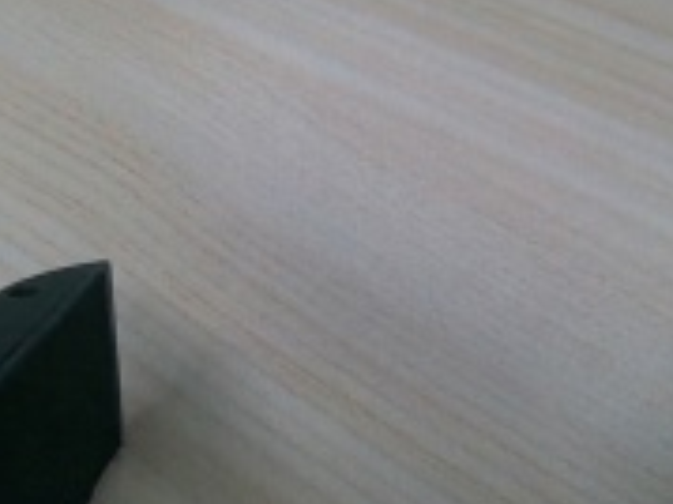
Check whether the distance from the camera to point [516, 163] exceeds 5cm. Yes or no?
yes
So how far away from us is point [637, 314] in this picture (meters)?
0.113
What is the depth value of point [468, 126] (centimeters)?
12.8
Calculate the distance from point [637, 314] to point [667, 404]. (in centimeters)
1.3
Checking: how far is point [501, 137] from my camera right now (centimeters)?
12.7
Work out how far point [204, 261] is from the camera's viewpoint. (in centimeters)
11.8
